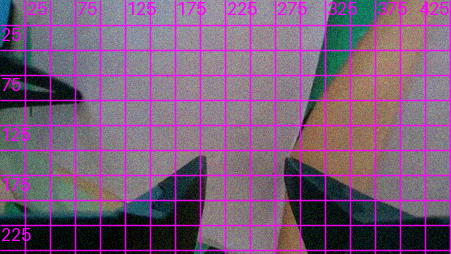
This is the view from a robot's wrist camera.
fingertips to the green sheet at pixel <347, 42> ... 0.070 m
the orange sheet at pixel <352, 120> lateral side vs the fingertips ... right
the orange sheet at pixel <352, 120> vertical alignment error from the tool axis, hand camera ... up 0.024 m
